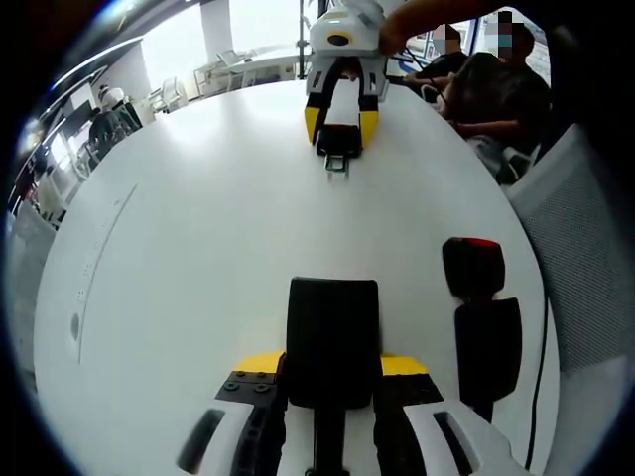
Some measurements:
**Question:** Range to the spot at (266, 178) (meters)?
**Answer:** 0.206 m

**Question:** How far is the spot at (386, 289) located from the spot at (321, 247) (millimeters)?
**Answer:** 59 mm

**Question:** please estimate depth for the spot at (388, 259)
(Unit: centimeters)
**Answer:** 15.8 cm

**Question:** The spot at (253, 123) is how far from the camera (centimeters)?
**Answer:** 28.4 cm

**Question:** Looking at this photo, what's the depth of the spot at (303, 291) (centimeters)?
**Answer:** 10.9 cm

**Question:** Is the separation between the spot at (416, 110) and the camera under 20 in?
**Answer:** yes

